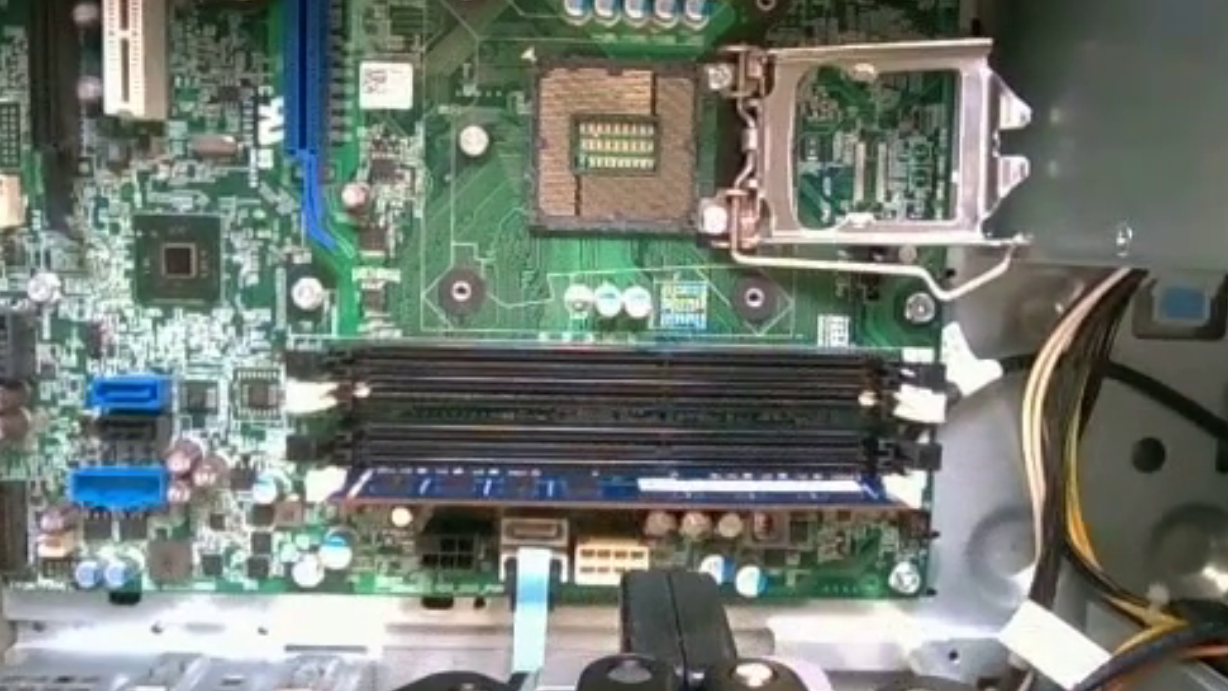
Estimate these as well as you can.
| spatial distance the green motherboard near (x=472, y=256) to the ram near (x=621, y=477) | 6.7 cm |
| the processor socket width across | 4.1 cm |
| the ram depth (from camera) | 24.9 cm |
